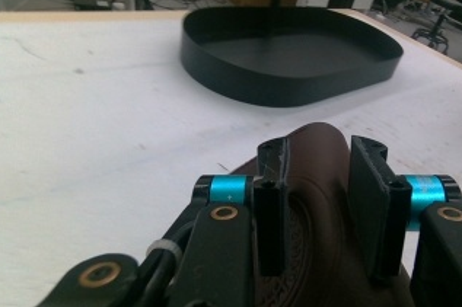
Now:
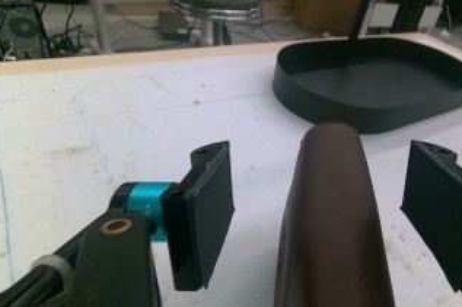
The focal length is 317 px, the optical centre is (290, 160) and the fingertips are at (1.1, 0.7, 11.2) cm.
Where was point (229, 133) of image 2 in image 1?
[118, 106]
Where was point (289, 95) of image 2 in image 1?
[198, 65]
